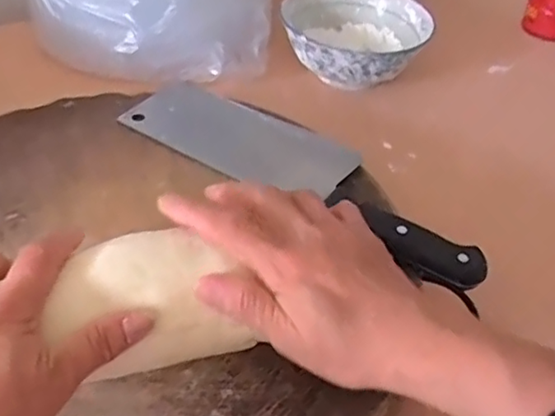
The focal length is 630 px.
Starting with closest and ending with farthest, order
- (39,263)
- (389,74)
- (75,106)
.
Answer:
(39,263), (75,106), (389,74)

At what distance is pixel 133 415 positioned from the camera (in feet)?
1.025

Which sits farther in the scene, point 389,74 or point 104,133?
point 389,74

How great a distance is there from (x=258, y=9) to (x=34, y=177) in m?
0.296

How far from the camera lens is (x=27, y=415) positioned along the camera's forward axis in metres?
0.248

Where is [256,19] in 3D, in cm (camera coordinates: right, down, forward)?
(-2.1, -18.6, 61.6)

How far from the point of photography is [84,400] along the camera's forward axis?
316 mm

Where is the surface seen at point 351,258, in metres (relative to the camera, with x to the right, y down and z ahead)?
(0.038, 0.026, 0.319)

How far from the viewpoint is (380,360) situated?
0.970 ft

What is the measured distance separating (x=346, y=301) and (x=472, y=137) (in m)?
0.650

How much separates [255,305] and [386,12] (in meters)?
0.453

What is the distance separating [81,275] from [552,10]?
634 mm

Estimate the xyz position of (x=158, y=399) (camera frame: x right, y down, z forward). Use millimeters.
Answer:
(-60, 97, 319)

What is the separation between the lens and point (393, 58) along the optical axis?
571 millimetres

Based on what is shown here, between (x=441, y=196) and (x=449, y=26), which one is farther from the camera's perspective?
(x=441, y=196)

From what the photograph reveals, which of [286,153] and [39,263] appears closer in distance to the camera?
[39,263]

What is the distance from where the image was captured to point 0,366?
0.246 meters

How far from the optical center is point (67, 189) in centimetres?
41.9

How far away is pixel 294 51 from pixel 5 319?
0.418m

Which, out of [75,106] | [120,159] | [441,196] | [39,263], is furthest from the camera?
[441,196]

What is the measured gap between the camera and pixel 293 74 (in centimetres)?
62.2

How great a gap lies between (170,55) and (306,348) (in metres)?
0.371

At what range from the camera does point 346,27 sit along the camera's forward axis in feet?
2.183
